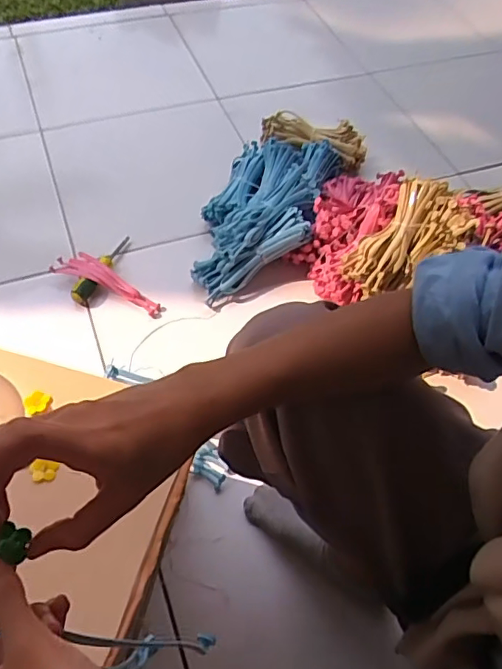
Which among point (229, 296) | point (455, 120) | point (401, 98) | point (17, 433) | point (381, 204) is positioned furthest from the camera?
point (401, 98)

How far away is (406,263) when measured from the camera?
2.494 ft

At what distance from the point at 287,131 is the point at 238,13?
1.769ft

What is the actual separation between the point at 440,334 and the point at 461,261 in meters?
0.053

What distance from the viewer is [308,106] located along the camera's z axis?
126.7cm

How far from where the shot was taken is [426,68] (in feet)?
4.120

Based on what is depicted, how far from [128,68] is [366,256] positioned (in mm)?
751

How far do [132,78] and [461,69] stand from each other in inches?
30.00

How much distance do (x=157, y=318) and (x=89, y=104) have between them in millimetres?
603

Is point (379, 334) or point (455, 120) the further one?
point (455, 120)

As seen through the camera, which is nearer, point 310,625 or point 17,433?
point 17,433

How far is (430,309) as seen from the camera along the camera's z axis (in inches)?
14.08

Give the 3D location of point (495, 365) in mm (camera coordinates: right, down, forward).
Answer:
(160, 20, 348)

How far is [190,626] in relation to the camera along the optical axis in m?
0.633

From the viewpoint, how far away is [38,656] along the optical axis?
22.7cm

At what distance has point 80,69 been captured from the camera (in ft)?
3.762

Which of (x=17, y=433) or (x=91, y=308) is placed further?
(x=91, y=308)

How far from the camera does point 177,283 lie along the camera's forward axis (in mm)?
915

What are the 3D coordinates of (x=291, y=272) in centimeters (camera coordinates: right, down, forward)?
(6.9, -10.4, 89.5)

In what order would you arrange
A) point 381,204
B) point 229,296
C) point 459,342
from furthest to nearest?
point 229,296 > point 381,204 > point 459,342

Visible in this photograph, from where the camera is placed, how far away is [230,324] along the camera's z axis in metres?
0.869

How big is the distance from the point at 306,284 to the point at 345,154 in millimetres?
294

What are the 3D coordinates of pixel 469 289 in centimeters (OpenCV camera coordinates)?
(13.9, -2.8, 33.7)
